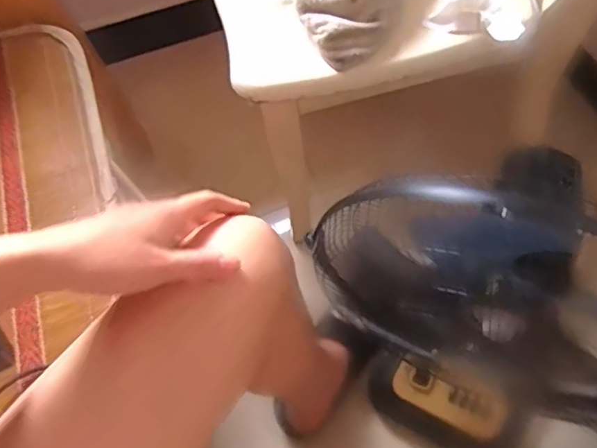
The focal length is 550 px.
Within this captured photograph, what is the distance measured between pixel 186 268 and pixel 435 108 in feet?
2.039

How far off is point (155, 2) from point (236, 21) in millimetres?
615

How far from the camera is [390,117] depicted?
3.026ft

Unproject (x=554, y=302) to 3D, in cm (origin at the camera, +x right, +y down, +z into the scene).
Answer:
(25.3, 7.7, 51.9)

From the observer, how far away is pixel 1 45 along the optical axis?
827mm

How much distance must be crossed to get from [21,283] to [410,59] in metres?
0.469

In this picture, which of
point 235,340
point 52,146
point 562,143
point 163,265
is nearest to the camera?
point 163,265

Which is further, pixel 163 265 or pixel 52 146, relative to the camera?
pixel 52 146

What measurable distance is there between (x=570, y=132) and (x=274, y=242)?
0.658 metres

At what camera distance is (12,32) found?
83.4cm

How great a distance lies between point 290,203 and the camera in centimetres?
101.2

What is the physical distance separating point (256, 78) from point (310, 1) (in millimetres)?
112

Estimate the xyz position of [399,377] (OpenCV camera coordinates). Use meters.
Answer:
(0.155, 0.231, 0.830)

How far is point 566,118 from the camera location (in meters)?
0.867

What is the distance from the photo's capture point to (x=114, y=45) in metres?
1.274

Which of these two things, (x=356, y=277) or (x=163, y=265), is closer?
(x=163, y=265)

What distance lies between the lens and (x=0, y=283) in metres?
0.349

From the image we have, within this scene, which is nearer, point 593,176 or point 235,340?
point 235,340

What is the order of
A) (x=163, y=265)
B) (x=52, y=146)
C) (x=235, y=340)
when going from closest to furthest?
(x=163, y=265) < (x=235, y=340) < (x=52, y=146)

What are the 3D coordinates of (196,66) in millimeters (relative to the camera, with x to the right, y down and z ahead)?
(-195, -311, 1110)

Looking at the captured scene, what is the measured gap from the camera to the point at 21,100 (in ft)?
2.560

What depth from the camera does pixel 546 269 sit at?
513 mm

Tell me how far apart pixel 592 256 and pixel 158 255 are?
384 millimetres
